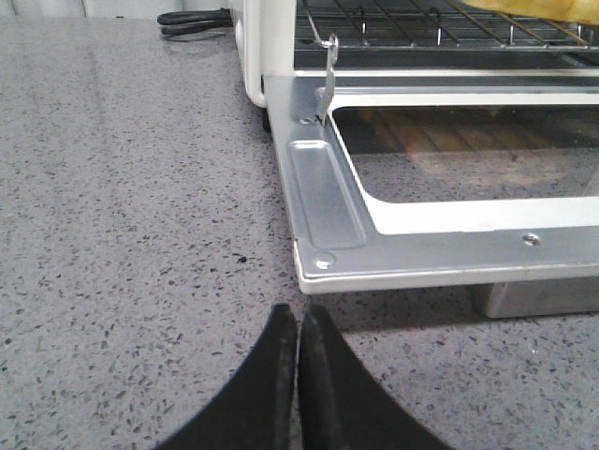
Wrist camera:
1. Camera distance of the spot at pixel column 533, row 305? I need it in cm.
Roughly 17 cm
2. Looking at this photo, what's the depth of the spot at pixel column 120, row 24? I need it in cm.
Roughly 48 cm
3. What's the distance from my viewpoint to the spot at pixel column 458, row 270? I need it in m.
Roughly 0.14 m
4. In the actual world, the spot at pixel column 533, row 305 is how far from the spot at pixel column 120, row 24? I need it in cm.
Roughly 47 cm
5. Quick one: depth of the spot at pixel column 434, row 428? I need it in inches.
Roughly 5 in
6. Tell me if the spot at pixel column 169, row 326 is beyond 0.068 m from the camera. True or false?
True
